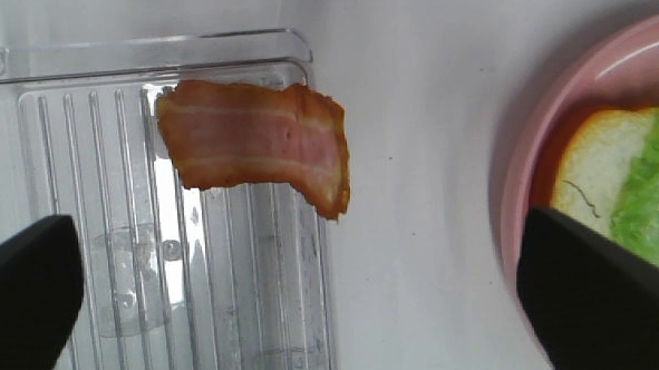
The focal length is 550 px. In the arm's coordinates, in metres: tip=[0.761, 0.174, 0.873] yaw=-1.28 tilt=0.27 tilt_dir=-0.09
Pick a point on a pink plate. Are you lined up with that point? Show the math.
Pink plate: pixel (618, 71)
Where the gripper would land: (264, 143)
Error right in the image ≈ 0.169 m
Error up in the image ≈ 0.035 m
Image right, in the arm's axes = (cos(yaw), sin(yaw)) = (cos(-1.28), sin(-1.28)) = (0.287, -0.958)
Image up, in the arm's axes = (-sin(yaw), cos(yaw)) = (0.958, 0.287)
Move = error right × image right + error up × image up = 0.169 × (0.287, -0.958) + 0.035 × (0.958, 0.287) = (0.082, -0.152) m
Target = tip + move = (0.761, 0.174) + (0.082, -0.152) = (0.843, 0.022) m
Distance to move = √(0.082² + (-0.152)²) = 0.173 m
Lined up (within 0.02 m)? 0.173 ≥ 0.02, so no
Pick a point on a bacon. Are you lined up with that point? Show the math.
Bacon: pixel (231, 135)
Where the gripper would land: (264, 143)
Error right in the image ≈ -0.015 m
Error up in the image ≈ 0.002 m
Image right, in the arm's axes = (cos(yaw), sin(yaw)) = (cos(-1.28), sin(-1.28)) = (0.287, -0.958)
Image up, in the arm's axes = (-sin(yaw), cos(yaw)) = (0.958, 0.287)
Move = error right × image right + error up × image up = -0.015 × (0.287, -0.958) + 0.002 × (0.958, 0.287) = (-0.002, 0.015) m
Target = tip + move = (0.761, 0.174) + (-0.002, 0.015) = (0.759, 0.189) m
Distance to move = √((-0.002)² + 0.015²) = 0.015 m
Lined up (within 0.02 m)? 0.015 < 0.02, so yes
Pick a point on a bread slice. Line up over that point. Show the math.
Bread slice: pixel (593, 166)
Where the gripper would land: (264, 143)
Error right in the image ≈ 0.149 m
Error up in the image ≈ -0.008 m
Image right, in the arm's axes = (cos(yaw), sin(yaw)) = (cos(-1.28), sin(-1.28)) = (0.287, -0.958)
Image up, in the arm's axes = (-sin(yaw), cos(yaw)) = (0.958, 0.287)
Move = error right × image right + error up × image up = 0.149 × (0.287, -0.958) + (-0.008) × (0.958, 0.287) = (0.035, -0.145) m
Target = tip + move = (0.761, 0.174) + (0.035, -0.145) = (0.796, 0.029) m
Distance to move = √(0.035² + (-0.145)²) = 0.149 m
Lined up before the move (within 0.02 m)? 0.149 ≥ 0.02, so no
